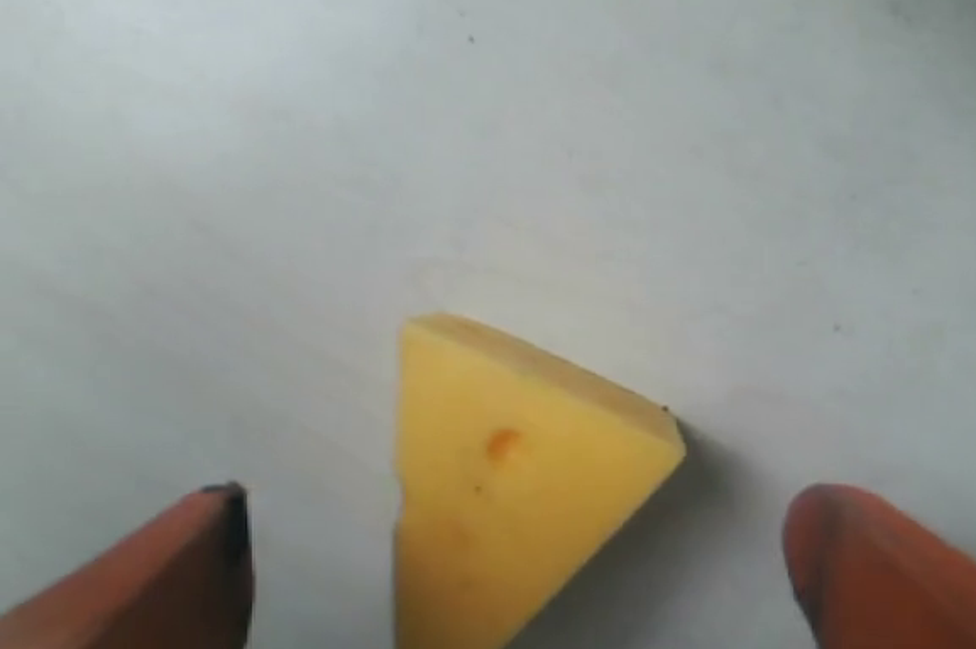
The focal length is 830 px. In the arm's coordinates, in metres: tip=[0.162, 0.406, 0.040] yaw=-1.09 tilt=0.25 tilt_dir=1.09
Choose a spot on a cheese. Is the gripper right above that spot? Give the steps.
Cheese: pixel (493, 561)
Spot straight below the gripper: (548, 502)
Offset right in the picture ~ -0.009 m
Offset up in the picture ~ -0.011 m
Picture right, in the arm's axes = (cos(yaw), sin(yaw)) = (cos(-1.09), sin(-1.09)) = (0.462, -0.887)
Picture up, in the arm's axes = (-sin(yaw), cos(yaw)) = (0.887, 0.462)
Move = offset right * picture right + offset up * picture up = -0.009 * (0.462, -0.887) + (-0.011) * (0.887, 0.462) = (-0.014, 0.003) m
New position = tip + move = (0.162, 0.406) + (-0.014, 0.003) = (0.148, 0.409) m
Length of the move = sqrt((-0.014)**2 + 0.003**2) = 0.014 m
Lined up (within 0.02 m)? 0.014 < 0.02, so yes
